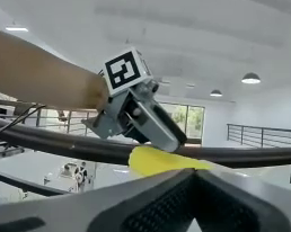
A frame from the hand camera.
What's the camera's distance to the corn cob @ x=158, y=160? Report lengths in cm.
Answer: The camera is 31 centimetres from the corn cob @ x=158, y=160.
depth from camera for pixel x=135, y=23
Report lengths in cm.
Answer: It's roughly 435 centimetres from the lens.
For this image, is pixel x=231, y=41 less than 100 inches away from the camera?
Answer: nope
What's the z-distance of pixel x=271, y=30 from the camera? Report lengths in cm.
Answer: I'd say 318 centimetres.
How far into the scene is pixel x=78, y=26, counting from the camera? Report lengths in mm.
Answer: I'd estimate 4692 millimetres.
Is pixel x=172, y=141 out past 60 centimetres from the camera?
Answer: nope
